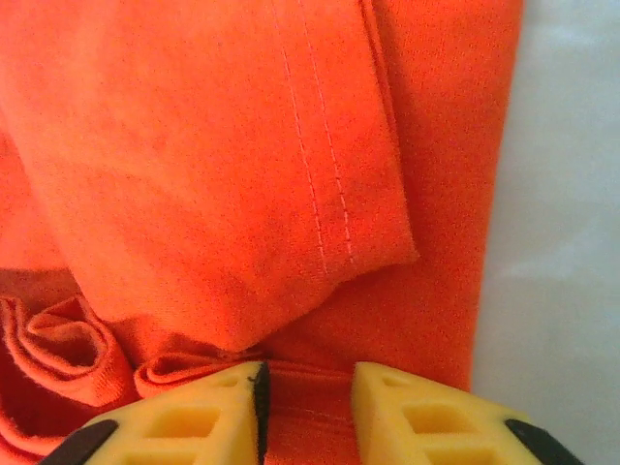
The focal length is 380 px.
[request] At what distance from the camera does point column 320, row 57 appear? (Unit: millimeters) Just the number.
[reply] 83
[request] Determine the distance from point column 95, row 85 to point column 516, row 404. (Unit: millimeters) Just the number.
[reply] 126
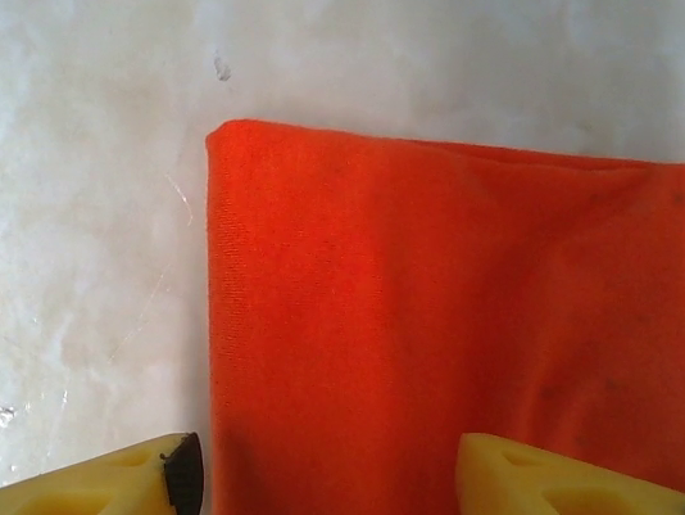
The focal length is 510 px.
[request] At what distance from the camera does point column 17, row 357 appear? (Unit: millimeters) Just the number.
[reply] 110
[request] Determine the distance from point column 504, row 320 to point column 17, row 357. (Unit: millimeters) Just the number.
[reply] 114
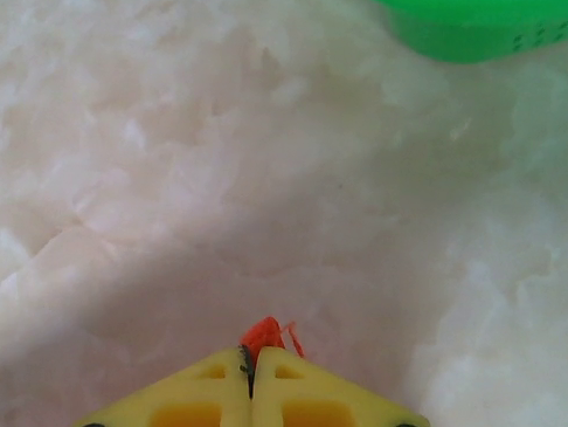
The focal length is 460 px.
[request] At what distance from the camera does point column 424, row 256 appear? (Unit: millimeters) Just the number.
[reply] 188
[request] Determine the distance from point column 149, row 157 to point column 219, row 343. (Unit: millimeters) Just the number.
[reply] 94
